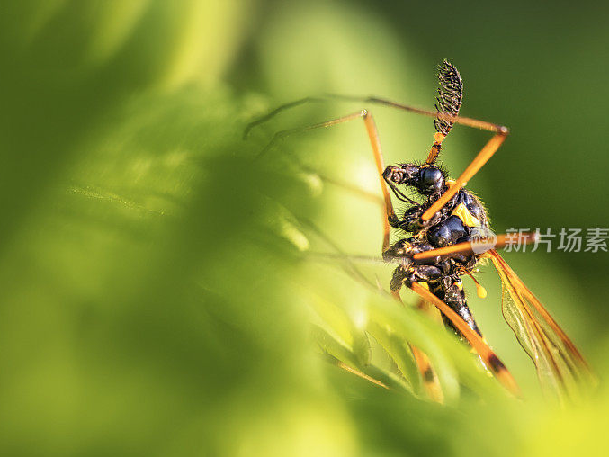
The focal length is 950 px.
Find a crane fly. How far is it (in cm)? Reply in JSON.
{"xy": [453, 240], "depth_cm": 6.9}
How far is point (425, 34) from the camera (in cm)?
9.1
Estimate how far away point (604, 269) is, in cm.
9.2
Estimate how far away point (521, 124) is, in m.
0.089
